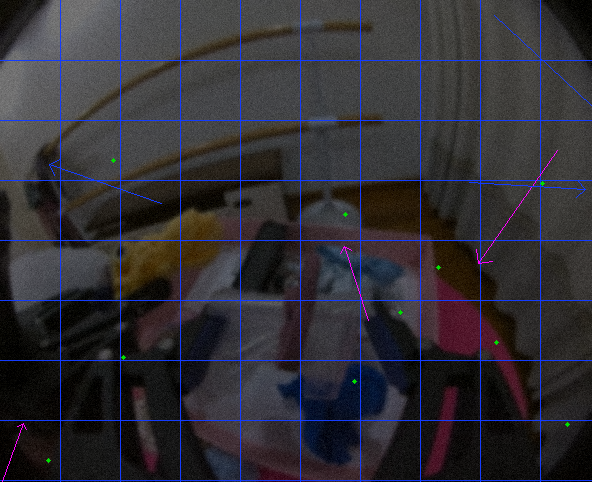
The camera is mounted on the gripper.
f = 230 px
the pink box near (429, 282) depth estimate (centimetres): 19.4
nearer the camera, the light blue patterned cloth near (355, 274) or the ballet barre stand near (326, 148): light blue patterned cloth
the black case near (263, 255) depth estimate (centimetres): 22.6
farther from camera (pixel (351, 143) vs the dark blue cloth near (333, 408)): pixel (351, 143)
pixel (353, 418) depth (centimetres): 12.4
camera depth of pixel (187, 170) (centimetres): 132.3
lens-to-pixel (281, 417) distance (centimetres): 15.4
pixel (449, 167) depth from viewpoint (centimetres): 102.8
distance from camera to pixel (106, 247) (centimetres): 122.2
